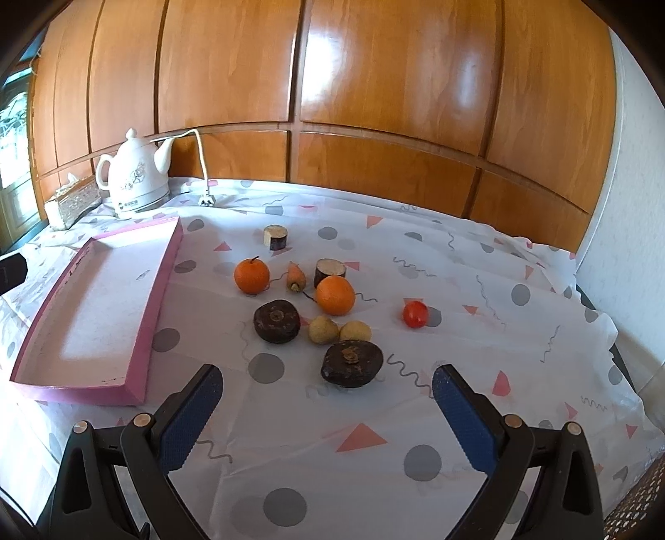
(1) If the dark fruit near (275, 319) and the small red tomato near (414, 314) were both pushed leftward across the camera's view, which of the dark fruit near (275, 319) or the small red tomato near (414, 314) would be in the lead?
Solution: the dark fruit
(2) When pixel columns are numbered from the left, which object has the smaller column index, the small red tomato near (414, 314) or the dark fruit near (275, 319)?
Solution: the dark fruit
